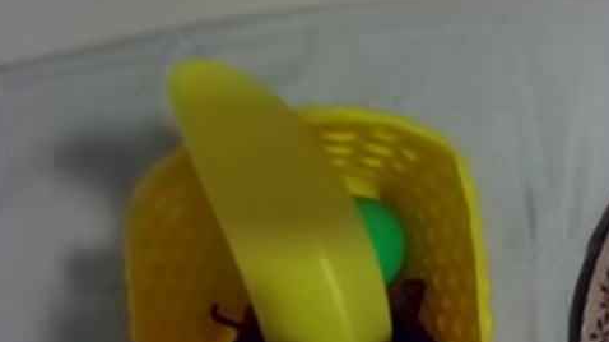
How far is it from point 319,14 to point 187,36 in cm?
11.9

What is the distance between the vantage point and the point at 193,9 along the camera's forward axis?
40.6 cm

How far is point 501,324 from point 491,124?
162 millimetres

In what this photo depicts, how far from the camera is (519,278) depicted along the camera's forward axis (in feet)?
1.171

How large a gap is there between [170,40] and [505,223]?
33.0cm

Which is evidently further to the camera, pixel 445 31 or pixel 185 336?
pixel 445 31

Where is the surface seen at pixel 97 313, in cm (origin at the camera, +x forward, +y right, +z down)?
(39.2, -18.2, 12.4)

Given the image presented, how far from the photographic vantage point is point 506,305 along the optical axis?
0.354m

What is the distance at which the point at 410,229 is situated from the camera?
1.086ft

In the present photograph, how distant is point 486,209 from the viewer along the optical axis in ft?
1.219

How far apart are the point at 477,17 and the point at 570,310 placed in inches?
10.23

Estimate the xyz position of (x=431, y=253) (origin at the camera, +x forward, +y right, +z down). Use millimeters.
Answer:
(311, 82, 53)

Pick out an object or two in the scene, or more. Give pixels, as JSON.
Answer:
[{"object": "banana", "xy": [272, 252]}]

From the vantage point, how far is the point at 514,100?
386 mm

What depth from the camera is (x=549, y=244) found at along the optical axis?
14.13 inches

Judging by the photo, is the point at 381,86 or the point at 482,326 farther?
the point at 381,86

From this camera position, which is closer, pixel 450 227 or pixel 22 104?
pixel 450 227

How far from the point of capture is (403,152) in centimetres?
30.5
